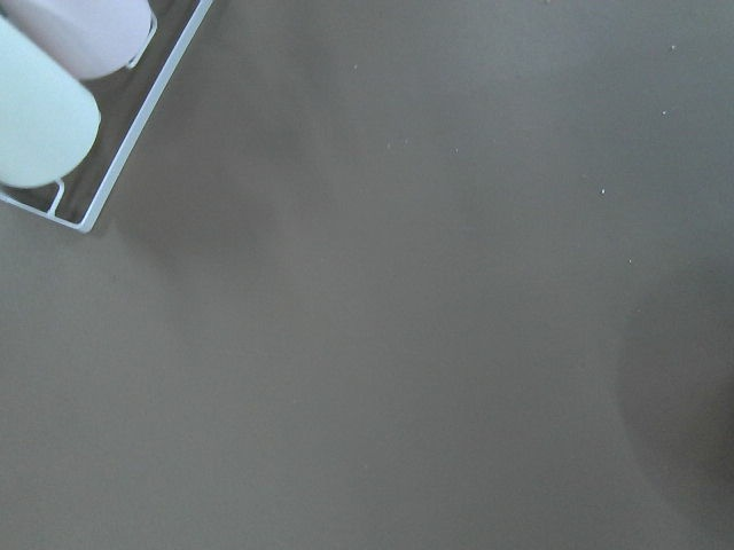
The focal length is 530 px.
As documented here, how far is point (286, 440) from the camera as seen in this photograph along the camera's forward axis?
384 millimetres

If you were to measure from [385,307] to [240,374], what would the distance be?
0.388 feet

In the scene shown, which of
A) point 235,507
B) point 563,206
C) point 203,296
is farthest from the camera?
point 563,206

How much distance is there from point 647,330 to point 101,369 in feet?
1.356

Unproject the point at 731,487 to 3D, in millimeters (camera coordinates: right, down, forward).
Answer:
(274, 158, 399)

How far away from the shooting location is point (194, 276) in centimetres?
40.1

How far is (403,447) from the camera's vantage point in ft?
1.274

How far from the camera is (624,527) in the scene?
388 millimetres

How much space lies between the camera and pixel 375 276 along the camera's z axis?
411mm

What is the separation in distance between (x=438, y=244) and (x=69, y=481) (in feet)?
1.036

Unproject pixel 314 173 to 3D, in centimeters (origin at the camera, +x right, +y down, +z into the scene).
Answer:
(-4.2, -8.3, 42.3)

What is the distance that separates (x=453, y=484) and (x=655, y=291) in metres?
0.220

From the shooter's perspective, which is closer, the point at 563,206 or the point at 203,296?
the point at 203,296

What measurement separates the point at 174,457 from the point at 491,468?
0.227 metres

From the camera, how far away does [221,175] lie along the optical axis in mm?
418

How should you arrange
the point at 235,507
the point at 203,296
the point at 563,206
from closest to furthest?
the point at 235,507 < the point at 203,296 < the point at 563,206

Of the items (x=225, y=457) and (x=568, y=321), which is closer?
(x=225, y=457)

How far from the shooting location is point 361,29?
45.0 cm

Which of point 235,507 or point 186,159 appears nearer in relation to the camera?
point 235,507

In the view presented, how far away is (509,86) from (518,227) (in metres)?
0.123

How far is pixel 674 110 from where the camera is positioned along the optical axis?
457 mm

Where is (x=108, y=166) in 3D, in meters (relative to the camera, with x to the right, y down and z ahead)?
(-0.199, -0.086, 0.410)

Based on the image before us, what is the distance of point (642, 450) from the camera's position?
40.0 centimetres
